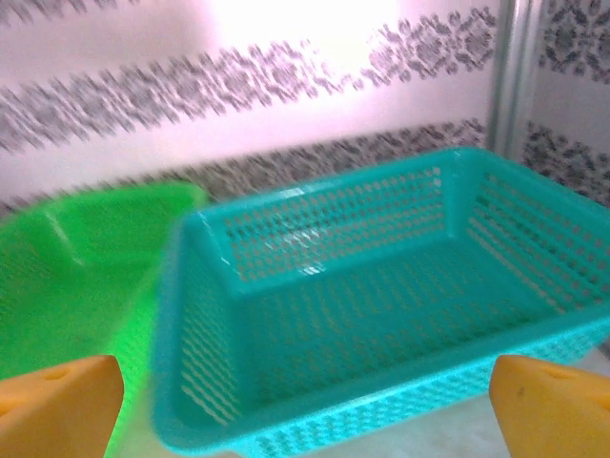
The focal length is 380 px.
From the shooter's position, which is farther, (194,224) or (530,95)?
(530,95)

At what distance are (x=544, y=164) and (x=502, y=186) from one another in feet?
0.408

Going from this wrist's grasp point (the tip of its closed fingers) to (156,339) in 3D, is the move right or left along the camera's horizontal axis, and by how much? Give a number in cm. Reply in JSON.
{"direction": "left", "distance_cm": 10.0}

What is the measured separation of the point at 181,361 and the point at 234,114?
0.331 meters

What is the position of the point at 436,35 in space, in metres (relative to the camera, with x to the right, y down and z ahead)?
(0.158, -0.238, 0.448)

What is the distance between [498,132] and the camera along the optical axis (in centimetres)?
49.8

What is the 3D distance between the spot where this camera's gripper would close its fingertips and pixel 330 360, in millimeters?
256

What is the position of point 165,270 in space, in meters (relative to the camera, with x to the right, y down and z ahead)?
(-0.118, 0.032, 0.315)

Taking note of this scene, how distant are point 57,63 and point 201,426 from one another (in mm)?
435

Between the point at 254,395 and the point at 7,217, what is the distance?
456 mm

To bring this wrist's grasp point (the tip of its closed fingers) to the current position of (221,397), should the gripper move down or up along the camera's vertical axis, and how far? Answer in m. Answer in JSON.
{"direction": "down", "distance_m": 0.084}

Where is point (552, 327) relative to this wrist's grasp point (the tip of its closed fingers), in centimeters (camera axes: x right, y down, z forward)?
(14.2, 1.9, 12.0)

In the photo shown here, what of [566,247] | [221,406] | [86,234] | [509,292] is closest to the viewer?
[221,406]

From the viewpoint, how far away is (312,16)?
0.428 meters

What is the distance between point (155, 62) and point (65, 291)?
31.0 centimetres

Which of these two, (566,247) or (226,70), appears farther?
(226,70)

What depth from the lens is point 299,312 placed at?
39.3 cm

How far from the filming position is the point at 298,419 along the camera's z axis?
0.190 m

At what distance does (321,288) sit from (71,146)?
368mm

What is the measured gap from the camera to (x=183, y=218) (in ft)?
1.249

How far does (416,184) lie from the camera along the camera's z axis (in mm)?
429

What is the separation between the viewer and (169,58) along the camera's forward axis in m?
0.437

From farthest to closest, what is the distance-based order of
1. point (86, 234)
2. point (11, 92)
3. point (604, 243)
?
point (86, 234) → point (11, 92) → point (604, 243)

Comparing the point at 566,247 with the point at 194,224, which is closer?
the point at 566,247

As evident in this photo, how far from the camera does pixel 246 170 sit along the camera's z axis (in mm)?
519

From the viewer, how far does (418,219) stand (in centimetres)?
44.6

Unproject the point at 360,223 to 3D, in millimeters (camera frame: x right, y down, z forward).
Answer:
(64, -11, 432)
